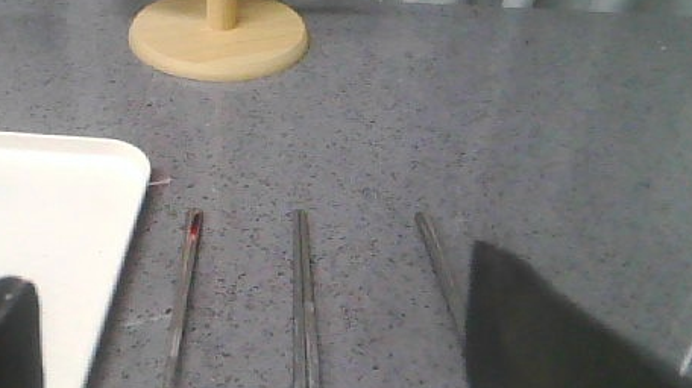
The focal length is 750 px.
1. In this wrist-cam shot, is the utensil handle located at (193, 222) on the left or the right side of the fingers?
left
2. How far ahead along the tool axis is the utensil handle located at (193, 222) from the TCP? (Unit: millimetres) Number only.
281
